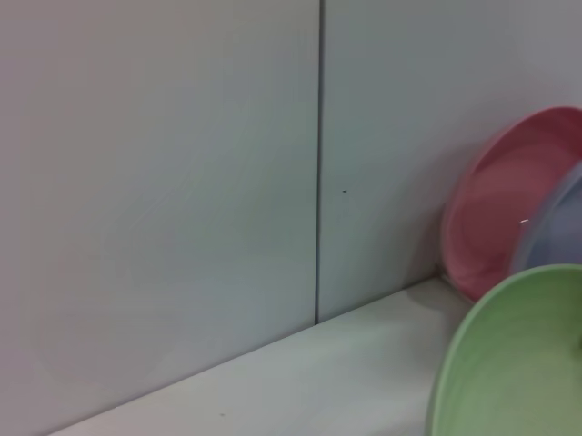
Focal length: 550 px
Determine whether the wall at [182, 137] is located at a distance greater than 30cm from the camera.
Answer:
yes
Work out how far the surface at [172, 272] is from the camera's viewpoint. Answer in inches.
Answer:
16.5in
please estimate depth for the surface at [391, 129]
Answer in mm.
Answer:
468mm
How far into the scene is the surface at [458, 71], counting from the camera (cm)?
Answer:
47.7cm
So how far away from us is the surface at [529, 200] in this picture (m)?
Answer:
0.541m
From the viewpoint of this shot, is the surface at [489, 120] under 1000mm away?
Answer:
yes
